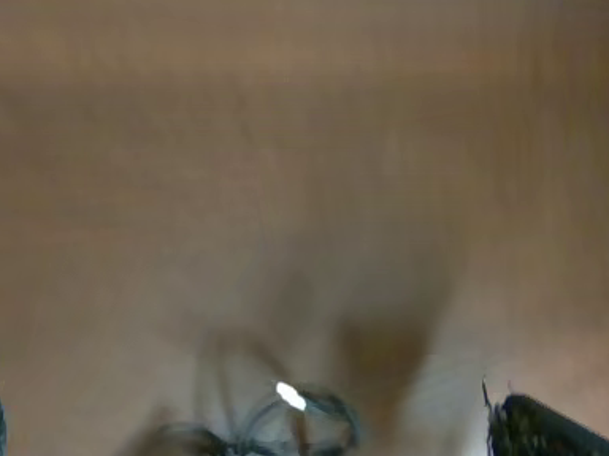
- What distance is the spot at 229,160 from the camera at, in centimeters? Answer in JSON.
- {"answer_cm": 34.1}
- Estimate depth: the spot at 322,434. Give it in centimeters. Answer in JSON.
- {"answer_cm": 37.2}
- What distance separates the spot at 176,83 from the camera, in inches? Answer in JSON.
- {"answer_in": 12.7}
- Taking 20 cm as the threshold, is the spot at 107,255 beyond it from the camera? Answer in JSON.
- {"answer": true}
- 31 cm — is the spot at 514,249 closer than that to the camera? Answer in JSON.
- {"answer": false}
